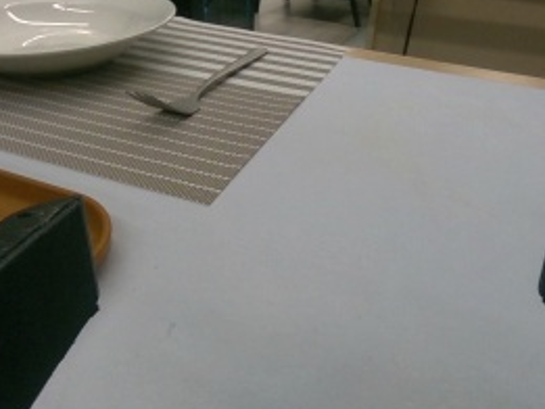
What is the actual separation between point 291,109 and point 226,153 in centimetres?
7.6

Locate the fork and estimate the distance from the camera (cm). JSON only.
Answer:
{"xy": [180, 105], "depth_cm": 32.1}

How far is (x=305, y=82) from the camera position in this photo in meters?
0.368

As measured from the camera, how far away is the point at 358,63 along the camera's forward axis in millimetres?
412

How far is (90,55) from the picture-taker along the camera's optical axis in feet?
1.071

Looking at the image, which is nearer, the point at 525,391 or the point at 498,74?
the point at 525,391

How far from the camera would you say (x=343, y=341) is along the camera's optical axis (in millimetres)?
162

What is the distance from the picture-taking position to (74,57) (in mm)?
318

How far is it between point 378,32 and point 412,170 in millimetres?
1340

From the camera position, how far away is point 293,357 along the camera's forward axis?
0.156 metres

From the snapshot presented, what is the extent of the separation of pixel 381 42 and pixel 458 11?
24.3 cm

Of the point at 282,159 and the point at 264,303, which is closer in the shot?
the point at 264,303

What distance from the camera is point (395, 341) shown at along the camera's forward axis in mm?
162

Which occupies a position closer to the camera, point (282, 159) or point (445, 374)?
point (445, 374)

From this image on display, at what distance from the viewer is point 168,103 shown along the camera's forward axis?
308 millimetres

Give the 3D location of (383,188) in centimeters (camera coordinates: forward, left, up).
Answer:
(24.4, -6.0, 0.8)

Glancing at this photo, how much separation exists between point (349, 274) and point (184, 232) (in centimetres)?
7.8

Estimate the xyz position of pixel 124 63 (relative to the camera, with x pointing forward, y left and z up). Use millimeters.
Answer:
(388, 124, 118)
